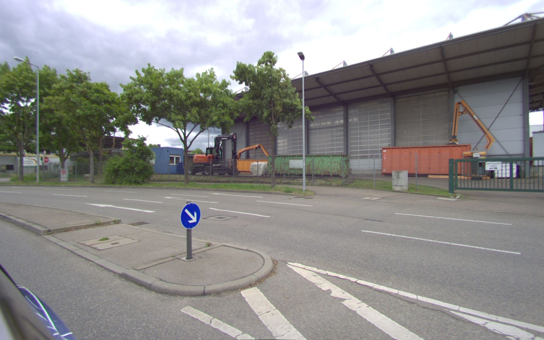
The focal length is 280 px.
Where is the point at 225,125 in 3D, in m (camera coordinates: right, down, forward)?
(-3.05, -3.07, 20.63)

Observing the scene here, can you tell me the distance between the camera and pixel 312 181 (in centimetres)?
2222

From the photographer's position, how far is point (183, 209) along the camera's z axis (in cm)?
1092

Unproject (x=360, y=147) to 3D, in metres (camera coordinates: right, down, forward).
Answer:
(10.04, -2.28, 30.70)

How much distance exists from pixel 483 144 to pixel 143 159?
96.9 feet

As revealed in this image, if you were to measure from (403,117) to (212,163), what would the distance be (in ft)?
65.0

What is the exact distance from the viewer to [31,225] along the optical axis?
723 centimetres

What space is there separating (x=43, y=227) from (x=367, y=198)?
12.5 metres

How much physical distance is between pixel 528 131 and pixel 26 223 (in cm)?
3062

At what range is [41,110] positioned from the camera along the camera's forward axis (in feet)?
89.8

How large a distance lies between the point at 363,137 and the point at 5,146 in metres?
67.0

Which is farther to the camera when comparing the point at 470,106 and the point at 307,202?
the point at 470,106

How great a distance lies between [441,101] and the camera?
85.3 feet

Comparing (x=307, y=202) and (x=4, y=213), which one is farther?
(x=307, y=202)

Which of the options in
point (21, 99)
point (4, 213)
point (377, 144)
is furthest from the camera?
point (21, 99)

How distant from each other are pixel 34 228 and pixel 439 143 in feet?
95.6

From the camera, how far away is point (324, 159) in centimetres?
2226

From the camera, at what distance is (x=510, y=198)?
12.4 metres

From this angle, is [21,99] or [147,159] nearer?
[147,159]

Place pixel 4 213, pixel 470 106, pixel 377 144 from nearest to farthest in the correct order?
1. pixel 4 213
2. pixel 470 106
3. pixel 377 144

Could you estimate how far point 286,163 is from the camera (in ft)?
78.6

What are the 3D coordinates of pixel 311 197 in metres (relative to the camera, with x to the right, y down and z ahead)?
(2.38, 1.52, 15.27)

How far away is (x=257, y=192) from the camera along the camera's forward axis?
1783 centimetres
